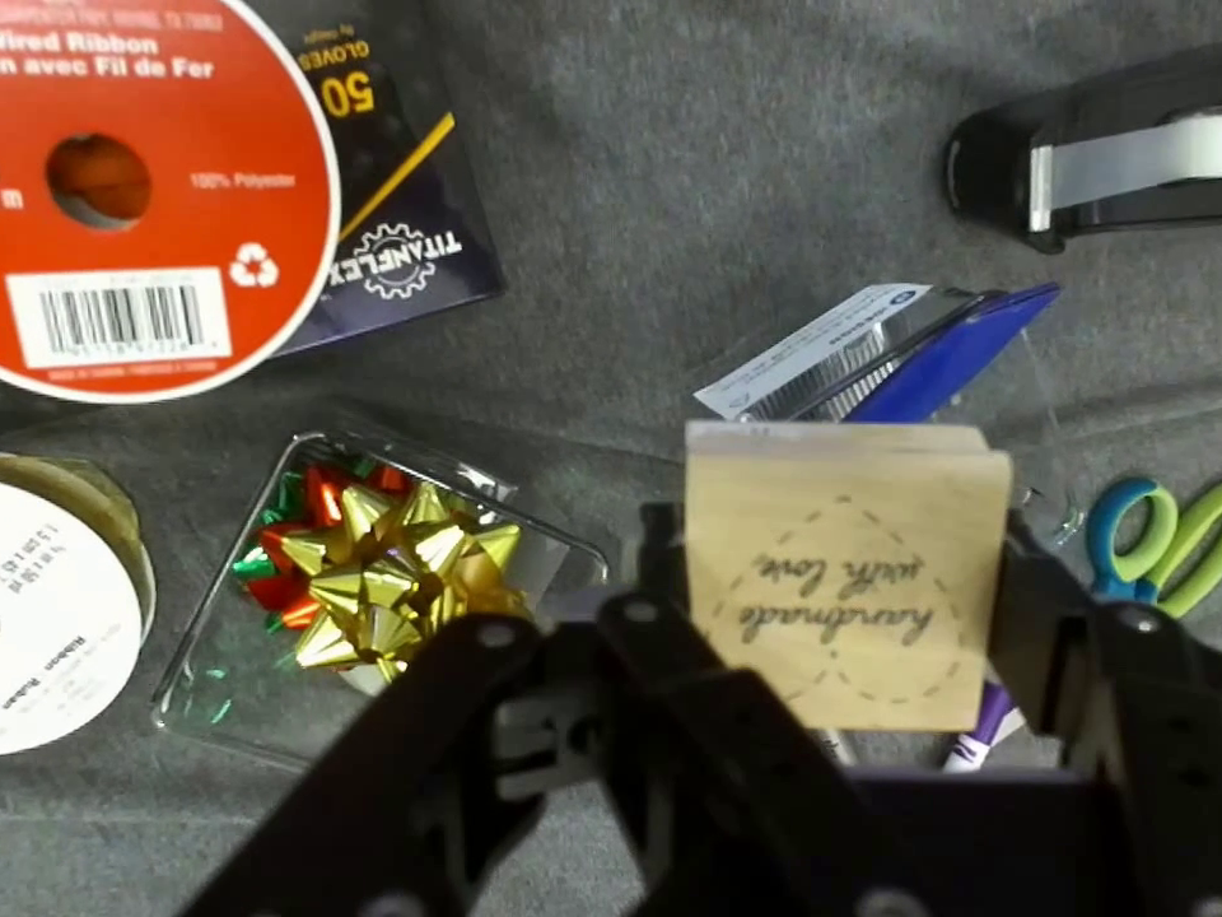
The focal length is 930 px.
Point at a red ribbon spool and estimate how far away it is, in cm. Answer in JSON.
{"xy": [196, 242], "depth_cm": 21.4}
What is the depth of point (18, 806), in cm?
34.2
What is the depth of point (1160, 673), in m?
0.110
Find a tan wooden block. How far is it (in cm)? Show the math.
Location: (848, 510)
Edges: (842, 730), (850, 424)
Span in pixels = sqrt((850 - 842)**2 + (730 - 424)**2) = 306 px
Real span ~ 5.6 cm
Distance = focal length * real span / span in pixels = 930 * 5.6 / 306 = 17.0 cm
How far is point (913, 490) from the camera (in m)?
0.159
